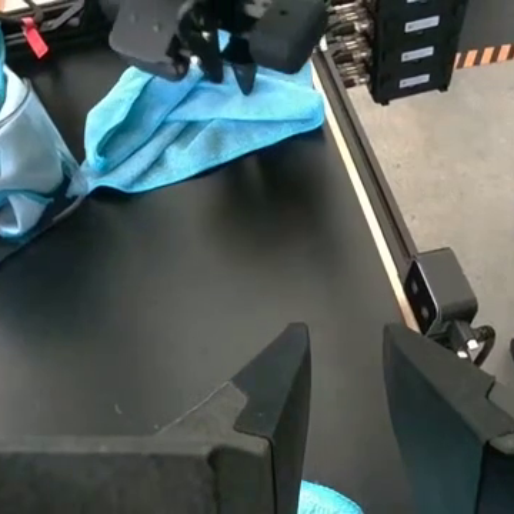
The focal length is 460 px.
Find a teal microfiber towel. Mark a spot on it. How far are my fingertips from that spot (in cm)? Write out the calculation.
Where the fingertips would meet: pixel (348, 342), depth ≈ 11.0 cm
Teal microfiber towel: pixel (169, 129), depth ≈ 41.9 cm
Ahead = object depth - fingertip depth = 41.9 - 11.0 = 30.9 cm
Right of the fingertips ≈ -13.3 cm
Down from the fingertips ≈ -13.9 cm
Straight-line distance = √(ahead² + right² + down²) = √(30.9² + (-13.3)² + (-13.9)²) = 36.4 cm
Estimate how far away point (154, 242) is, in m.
0.376
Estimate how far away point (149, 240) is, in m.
0.377
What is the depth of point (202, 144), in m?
0.410
